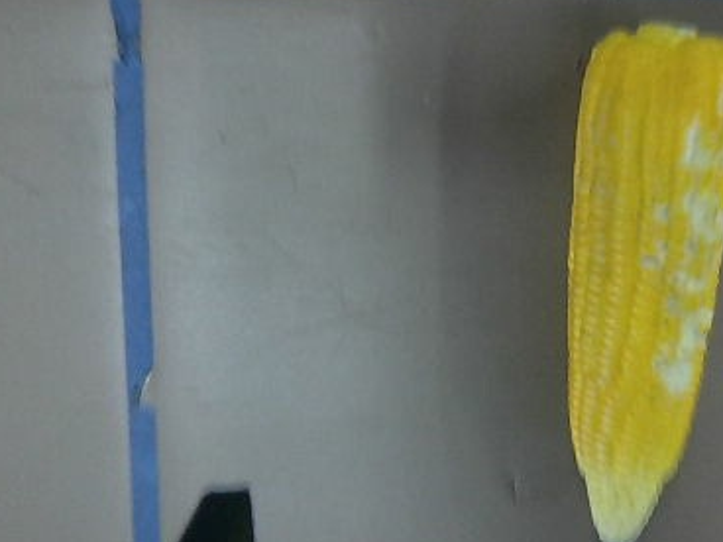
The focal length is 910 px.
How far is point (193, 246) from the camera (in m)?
0.325
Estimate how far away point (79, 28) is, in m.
0.306
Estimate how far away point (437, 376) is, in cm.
34.2
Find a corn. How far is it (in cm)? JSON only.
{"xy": [659, 107], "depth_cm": 27.8}
